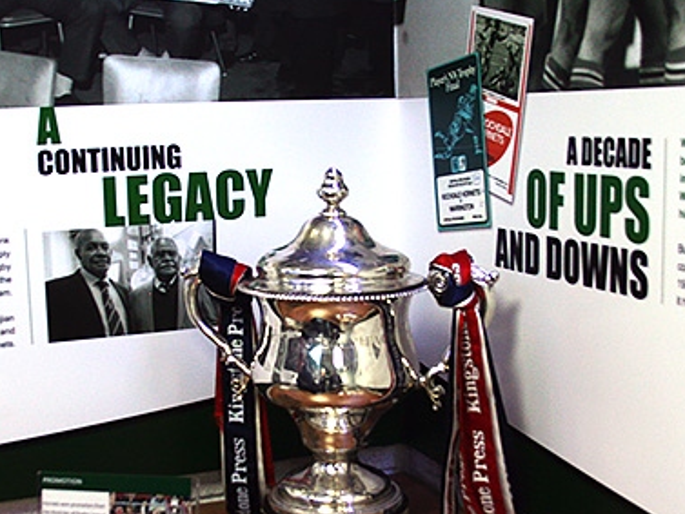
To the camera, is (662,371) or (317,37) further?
(317,37)

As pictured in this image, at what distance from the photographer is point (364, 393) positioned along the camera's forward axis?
4.92ft

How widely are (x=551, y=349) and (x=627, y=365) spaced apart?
0.52 feet

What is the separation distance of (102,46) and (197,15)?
0.15 metres

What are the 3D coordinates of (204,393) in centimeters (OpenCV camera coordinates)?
(-21, 21, 182)

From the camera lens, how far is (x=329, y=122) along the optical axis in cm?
185

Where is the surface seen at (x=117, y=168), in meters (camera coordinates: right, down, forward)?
(-0.33, -0.13, 1.72)

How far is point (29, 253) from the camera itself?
169 centimetres

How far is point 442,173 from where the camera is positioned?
1.73 m

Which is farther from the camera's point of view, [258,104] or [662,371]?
[258,104]

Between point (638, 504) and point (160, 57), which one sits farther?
point (160, 57)

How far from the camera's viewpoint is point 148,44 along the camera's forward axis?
172 centimetres

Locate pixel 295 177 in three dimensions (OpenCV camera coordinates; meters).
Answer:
(-0.07, -0.13, 1.83)

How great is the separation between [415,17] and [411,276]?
0.49m

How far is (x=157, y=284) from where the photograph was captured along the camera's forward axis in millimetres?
1762

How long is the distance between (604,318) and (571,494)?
0.25 metres

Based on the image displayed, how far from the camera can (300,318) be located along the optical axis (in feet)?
4.87

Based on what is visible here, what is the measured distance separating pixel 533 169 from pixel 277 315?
1.25 ft

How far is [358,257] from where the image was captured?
1489mm

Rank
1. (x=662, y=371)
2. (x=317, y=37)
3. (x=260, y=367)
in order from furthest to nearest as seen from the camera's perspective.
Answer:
1. (x=317, y=37)
2. (x=260, y=367)
3. (x=662, y=371)

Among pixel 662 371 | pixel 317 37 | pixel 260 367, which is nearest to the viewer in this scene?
pixel 662 371

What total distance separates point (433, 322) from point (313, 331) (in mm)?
389

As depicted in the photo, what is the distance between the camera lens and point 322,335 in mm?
1483
